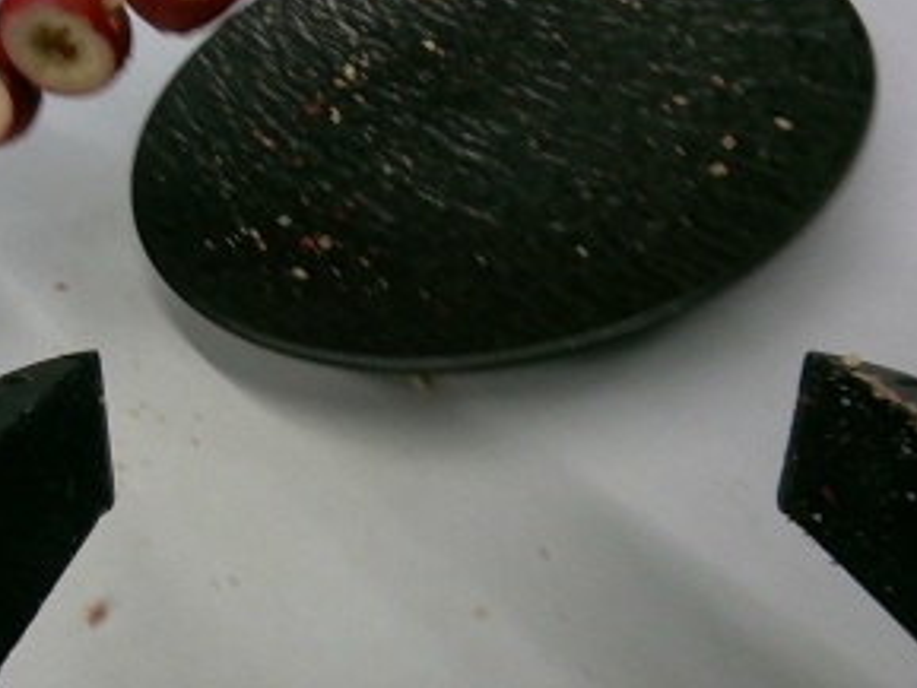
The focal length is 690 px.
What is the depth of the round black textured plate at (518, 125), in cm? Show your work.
True span ~ 19.5 cm
Edge pixels: (141, 149), (855, 149)
Span in the image = 855 - 141 = 714 px
Depth = focal length * true span / span in the image = 690 * 19.5 / 714 = 18.8 cm
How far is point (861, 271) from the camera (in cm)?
16.0
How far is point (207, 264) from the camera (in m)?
0.18
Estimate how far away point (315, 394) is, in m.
0.17
